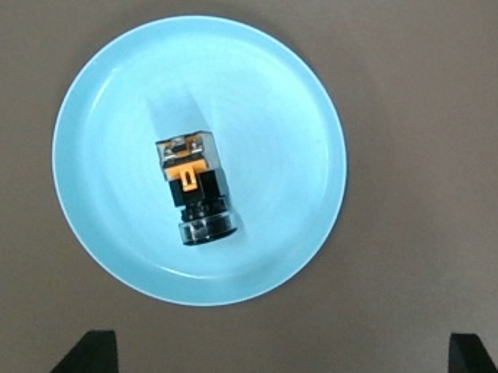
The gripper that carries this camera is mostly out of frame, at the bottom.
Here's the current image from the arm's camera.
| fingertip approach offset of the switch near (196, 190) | 7.0 in. |
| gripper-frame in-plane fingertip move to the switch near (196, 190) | Left by 2.5 in, up by 0.9 in. |
